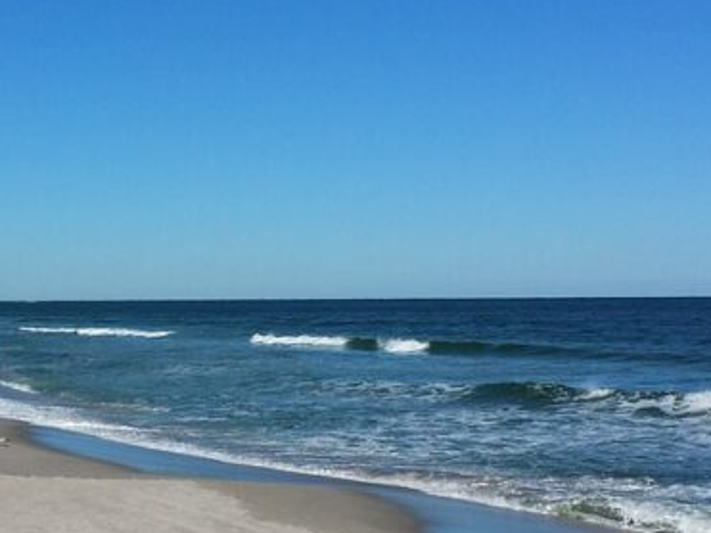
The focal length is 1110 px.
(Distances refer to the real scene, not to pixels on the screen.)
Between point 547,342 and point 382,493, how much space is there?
169ft

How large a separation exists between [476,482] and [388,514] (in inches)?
140

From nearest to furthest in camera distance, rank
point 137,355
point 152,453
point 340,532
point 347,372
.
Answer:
point 340,532 → point 152,453 → point 347,372 → point 137,355

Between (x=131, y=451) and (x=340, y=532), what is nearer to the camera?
(x=340, y=532)

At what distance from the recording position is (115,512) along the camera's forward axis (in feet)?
44.7

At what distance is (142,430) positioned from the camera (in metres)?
24.3

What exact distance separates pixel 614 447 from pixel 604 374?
20.6 metres

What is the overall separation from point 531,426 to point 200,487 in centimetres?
1174

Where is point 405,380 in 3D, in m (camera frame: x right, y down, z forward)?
(1.64, 4.03, 39.47)

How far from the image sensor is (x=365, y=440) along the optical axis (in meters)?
23.2

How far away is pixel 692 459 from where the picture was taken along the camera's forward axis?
21242mm

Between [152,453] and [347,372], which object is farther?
[347,372]

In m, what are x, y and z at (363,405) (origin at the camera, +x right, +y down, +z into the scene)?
(0.15, 3.82, 30.60)

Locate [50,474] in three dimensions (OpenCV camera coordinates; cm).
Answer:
(-471, 323, 1659)

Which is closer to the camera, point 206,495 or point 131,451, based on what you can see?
point 206,495

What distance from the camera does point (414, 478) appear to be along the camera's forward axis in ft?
60.0

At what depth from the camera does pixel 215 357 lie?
54.0 metres

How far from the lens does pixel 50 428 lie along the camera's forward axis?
2373cm

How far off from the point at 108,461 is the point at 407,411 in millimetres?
11847

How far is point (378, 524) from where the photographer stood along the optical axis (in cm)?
1416

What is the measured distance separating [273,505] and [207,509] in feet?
3.32

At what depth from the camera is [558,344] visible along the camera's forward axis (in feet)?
211

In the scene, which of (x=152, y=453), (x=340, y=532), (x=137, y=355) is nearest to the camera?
(x=340, y=532)
